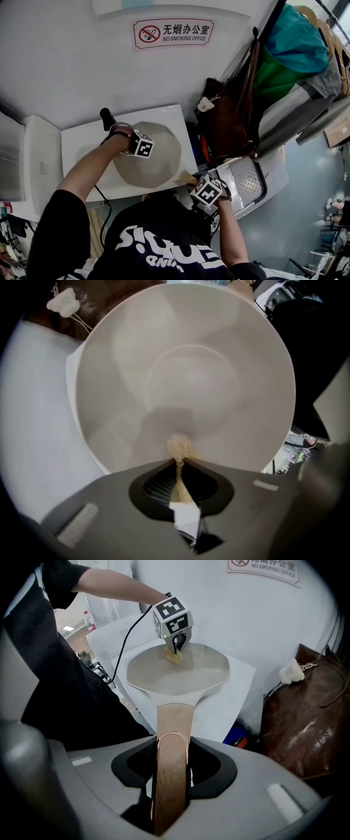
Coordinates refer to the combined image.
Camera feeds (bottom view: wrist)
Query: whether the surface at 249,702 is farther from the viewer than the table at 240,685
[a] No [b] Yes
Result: b
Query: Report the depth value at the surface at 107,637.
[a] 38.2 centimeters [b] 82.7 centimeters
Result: a
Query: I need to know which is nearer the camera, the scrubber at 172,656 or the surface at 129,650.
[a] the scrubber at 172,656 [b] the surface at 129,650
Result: a
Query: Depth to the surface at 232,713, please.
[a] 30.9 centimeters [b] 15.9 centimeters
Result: b
